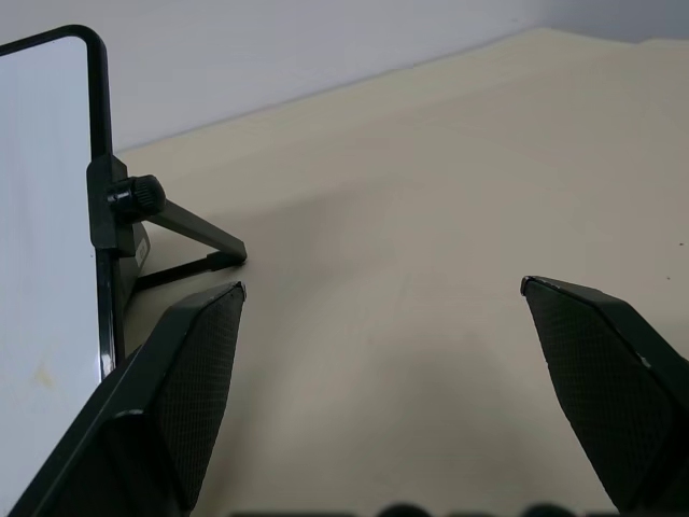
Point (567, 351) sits 8 cm from the camera.
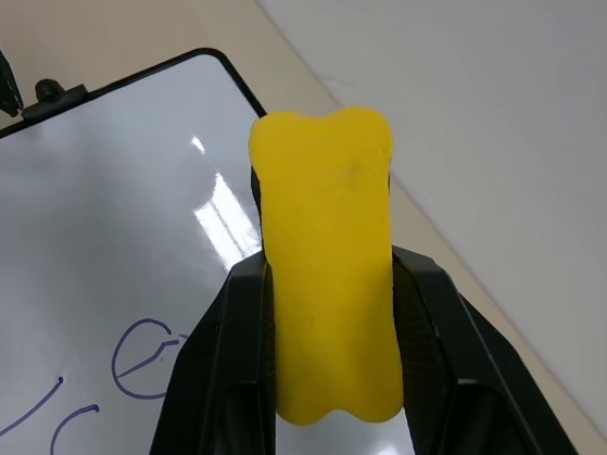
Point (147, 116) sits 20 cm from the camera.
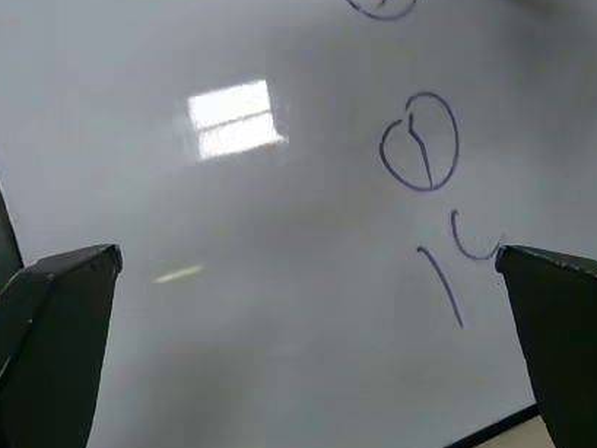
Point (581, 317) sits 8 cm from the camera.
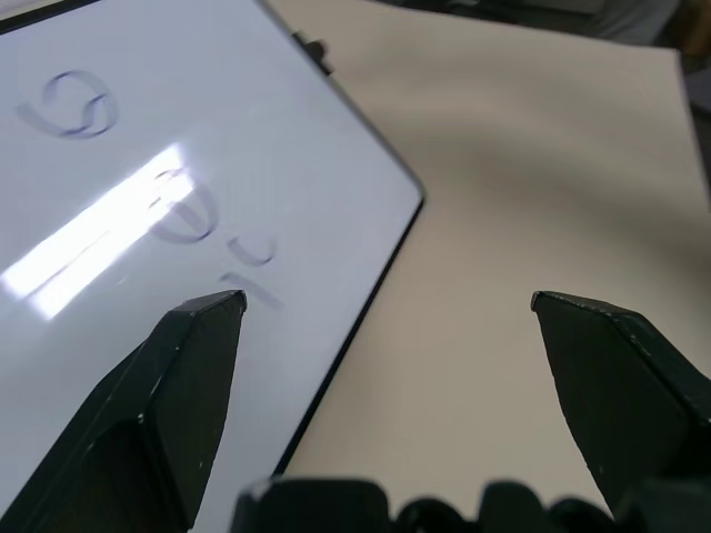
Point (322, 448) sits 20 cm from the camera.
